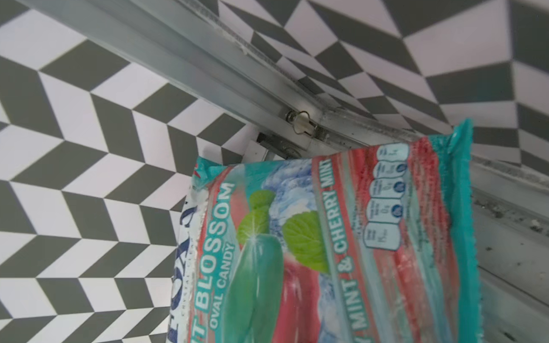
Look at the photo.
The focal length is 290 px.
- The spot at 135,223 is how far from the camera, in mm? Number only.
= 188
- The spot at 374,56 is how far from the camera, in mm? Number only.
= 102
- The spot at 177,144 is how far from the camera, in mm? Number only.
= 187
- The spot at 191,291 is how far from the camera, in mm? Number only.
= 134
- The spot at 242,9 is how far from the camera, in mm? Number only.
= 127
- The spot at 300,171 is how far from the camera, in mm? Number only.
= 120
